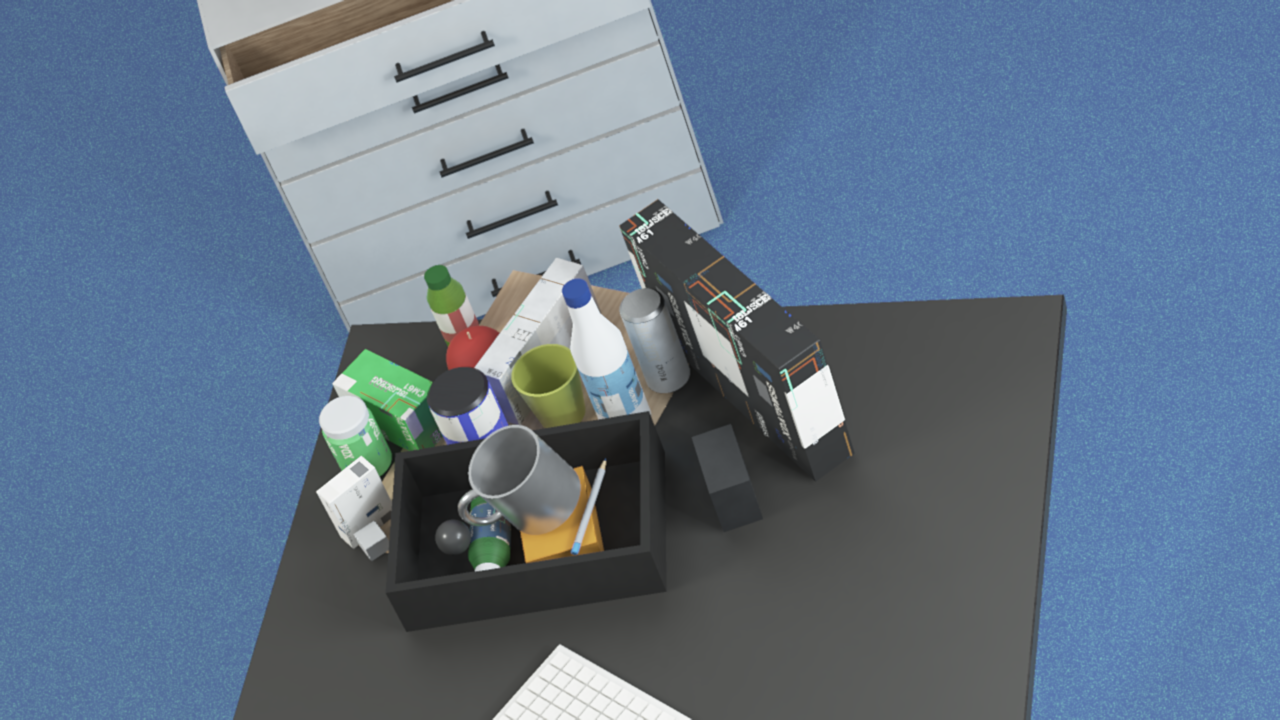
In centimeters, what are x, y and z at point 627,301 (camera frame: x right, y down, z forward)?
(-1.4, -6.7, 318.5)

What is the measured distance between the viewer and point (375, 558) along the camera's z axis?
3.21 metres

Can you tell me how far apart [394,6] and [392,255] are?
0.44 m

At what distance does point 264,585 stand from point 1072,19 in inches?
65.17

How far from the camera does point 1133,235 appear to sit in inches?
172.14

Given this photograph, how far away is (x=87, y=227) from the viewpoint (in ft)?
16.43

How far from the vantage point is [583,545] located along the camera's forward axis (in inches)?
121.24

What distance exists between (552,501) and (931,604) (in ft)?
1.41

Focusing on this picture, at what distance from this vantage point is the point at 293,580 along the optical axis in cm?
321.6

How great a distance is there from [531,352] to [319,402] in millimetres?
1390

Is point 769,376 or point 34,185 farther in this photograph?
point 34,185

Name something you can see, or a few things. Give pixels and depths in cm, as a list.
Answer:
- bottle [448,302]: 332.8 cm
- box [356,500]: 318.7 cm

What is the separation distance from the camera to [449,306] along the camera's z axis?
3.33 meters

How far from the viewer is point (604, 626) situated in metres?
3.06

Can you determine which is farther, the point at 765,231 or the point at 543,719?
the point at 765,231

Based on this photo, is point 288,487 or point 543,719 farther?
point 288,487

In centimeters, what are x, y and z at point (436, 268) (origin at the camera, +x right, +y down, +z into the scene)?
(-24.3, -10.9, 332.6)

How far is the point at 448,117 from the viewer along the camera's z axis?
4.30 meters
